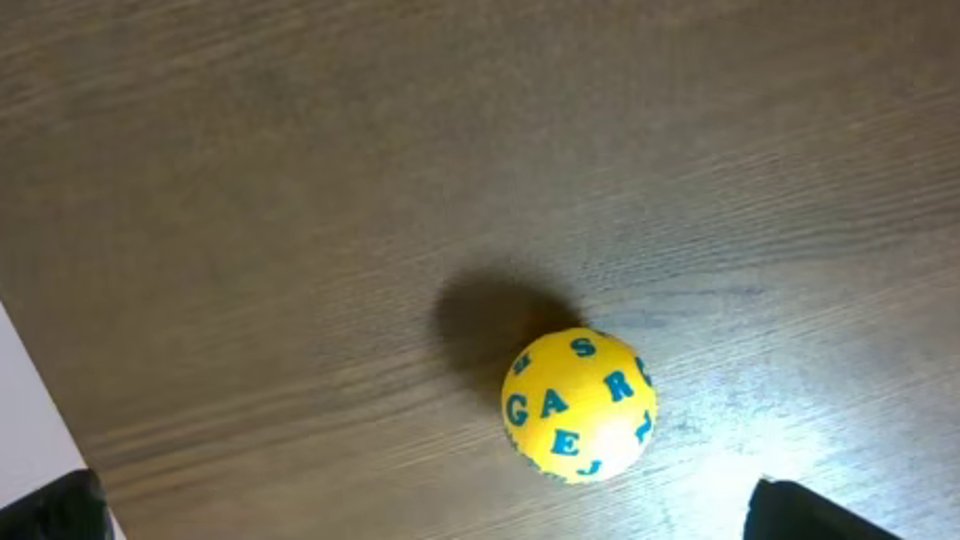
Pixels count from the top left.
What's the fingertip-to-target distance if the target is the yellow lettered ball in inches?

7.1 inches

